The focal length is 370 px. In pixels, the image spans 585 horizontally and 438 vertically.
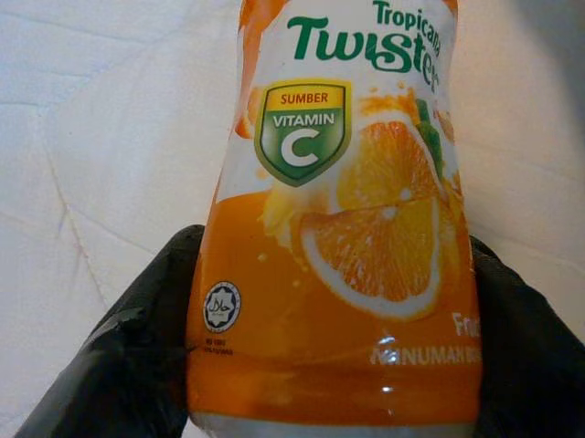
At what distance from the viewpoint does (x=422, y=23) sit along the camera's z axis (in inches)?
3.16

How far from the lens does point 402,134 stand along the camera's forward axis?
0.069 metres

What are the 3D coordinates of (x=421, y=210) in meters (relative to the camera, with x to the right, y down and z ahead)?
(0.023, -0.001, 0.066)

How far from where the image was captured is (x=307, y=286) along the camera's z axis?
2.39 inches

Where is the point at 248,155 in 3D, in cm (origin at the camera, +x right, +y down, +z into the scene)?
(-0.8, -1.2, 7.2)

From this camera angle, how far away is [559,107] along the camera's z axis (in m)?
0.112

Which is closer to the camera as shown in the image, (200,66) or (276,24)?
(276,24)

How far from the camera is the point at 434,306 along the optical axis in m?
0.061

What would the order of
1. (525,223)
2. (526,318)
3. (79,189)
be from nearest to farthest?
1. (526,318)
2. (525,223)
3. (79,189)

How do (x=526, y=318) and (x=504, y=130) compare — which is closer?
(x=526, y=318)

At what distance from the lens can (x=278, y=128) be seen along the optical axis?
70mm

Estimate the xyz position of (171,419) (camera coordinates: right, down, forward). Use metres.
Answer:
(-0.021, 0.035, 0.064)

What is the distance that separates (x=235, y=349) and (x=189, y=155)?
0.277 feet

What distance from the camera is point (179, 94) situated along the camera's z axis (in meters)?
0.135

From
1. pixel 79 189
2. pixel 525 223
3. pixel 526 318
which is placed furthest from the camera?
pixel 79 189

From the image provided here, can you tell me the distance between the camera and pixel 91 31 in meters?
0.143

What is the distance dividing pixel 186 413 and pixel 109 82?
0.407 ft

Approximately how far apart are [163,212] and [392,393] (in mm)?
93

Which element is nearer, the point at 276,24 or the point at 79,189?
the point at 276,24

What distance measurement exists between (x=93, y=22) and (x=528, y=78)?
0.156 metres

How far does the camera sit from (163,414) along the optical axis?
2.46 inches

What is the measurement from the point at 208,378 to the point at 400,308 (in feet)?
0.112

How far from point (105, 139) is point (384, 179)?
111mm
